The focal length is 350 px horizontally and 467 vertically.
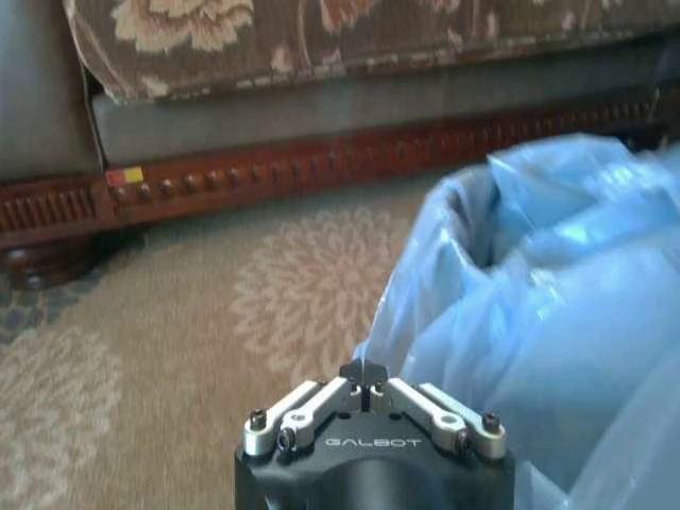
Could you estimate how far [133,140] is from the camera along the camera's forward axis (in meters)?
0.598

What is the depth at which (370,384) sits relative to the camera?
0.525ft

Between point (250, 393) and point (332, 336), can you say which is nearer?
point (250, 393)

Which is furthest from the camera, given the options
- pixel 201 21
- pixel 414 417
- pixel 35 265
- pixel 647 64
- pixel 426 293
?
pixel 647 64

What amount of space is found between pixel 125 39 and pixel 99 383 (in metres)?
0.365

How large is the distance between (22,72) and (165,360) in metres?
0.379

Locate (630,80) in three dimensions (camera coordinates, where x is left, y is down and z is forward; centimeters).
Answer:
(-77.7, -36.2, 93.9)

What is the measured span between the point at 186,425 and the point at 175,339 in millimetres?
143

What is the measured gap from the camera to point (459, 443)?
0.387 ft

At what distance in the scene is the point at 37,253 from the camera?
2.024 ft

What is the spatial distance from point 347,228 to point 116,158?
1.484 feet

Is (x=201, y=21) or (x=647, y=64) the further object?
(x=647, y=64)

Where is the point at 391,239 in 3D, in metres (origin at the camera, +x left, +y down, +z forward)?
(-0.101, -0.030, 0.754)

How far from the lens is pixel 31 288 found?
643 mm

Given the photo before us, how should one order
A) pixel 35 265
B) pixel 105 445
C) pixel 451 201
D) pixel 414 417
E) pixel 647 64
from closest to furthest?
pixel 414 417 → pixel 451 201 → pixel 105 445 → pixel 35 265 → pixel 647 64

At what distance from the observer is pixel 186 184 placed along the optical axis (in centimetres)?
64.2

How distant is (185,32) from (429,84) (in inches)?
18.94

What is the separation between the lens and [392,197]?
34.91 inches

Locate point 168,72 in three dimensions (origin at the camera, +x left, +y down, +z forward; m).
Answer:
(0.260, -0.204, 0.507)

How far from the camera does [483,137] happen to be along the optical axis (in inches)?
32.48

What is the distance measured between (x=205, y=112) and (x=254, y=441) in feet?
1.953

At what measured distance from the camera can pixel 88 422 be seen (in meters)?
0.446

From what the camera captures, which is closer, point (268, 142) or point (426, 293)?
point (426, 293)
